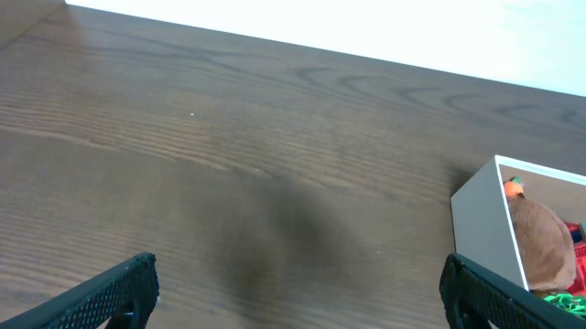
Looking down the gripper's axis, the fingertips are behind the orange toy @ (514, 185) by 0.24 m.
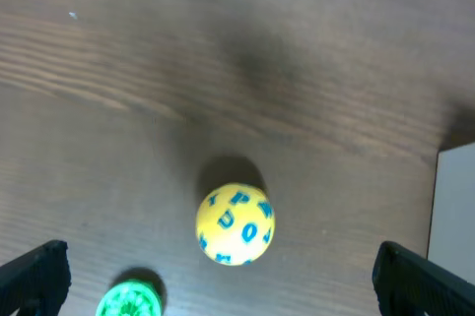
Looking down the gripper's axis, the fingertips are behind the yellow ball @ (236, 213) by 0.12 m.
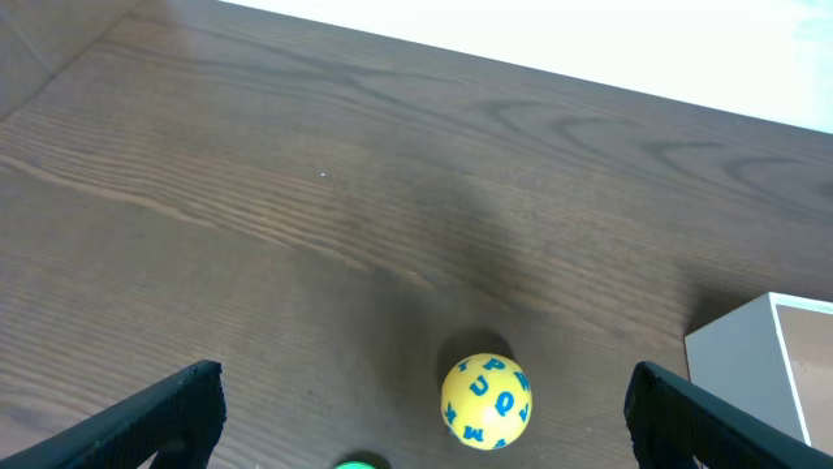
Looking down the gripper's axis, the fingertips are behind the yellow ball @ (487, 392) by 0.14 m.
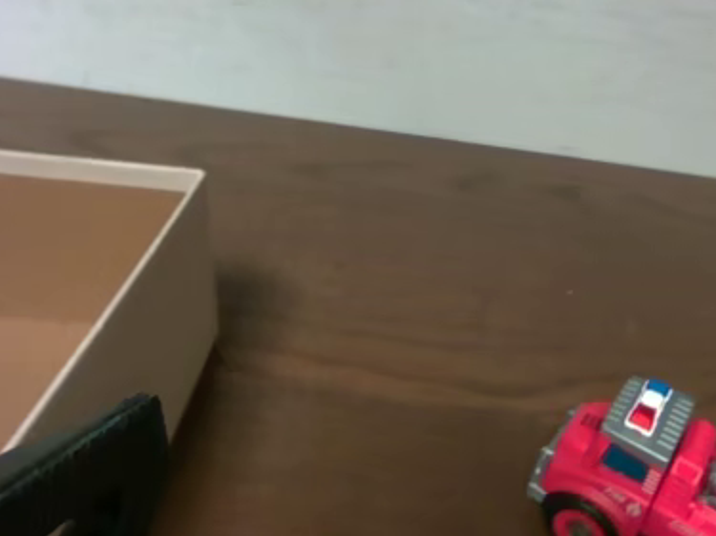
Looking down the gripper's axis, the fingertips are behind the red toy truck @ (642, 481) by 0.10 m.
